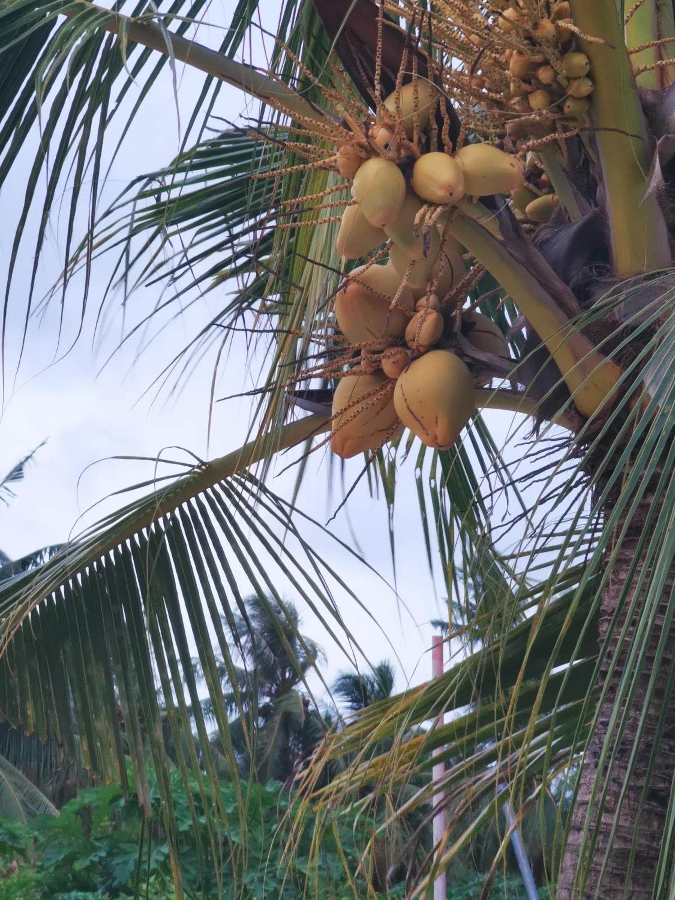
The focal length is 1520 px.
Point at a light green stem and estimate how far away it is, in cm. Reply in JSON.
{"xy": [156, 509], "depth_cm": 394.2}
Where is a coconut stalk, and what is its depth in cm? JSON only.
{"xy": [545, 316], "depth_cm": 306.0}
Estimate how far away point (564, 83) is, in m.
3.119
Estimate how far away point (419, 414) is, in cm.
313.1
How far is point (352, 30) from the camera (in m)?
2.989
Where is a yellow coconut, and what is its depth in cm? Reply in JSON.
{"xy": [435, 398], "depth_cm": 311.6}
